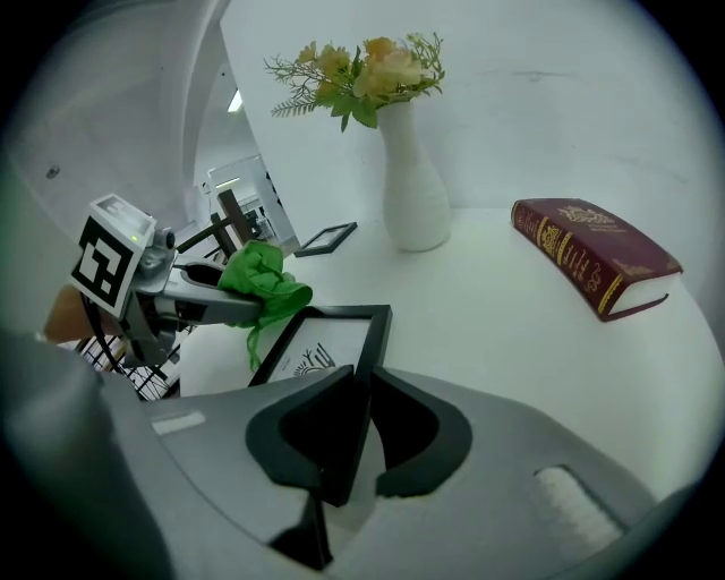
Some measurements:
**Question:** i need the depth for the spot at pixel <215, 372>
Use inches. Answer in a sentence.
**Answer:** The distance from the camera to the spot at pixel <215, 372> is 6.5in.

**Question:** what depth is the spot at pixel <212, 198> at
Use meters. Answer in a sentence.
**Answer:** The spot at pixel <212, 198> has a depth from the camera of 2.454m.

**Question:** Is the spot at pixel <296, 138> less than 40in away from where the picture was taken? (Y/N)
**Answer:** Y

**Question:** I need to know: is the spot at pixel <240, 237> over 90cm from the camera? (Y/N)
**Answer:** Y

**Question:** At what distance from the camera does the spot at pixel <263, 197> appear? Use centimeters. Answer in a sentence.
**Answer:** In camera coordinates, the spot at pixel <263, 197> has a depth of 379.6cm.

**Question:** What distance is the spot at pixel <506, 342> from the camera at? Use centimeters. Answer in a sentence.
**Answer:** The spot at pixel <506, 342> is at a depth of 10.7cm.

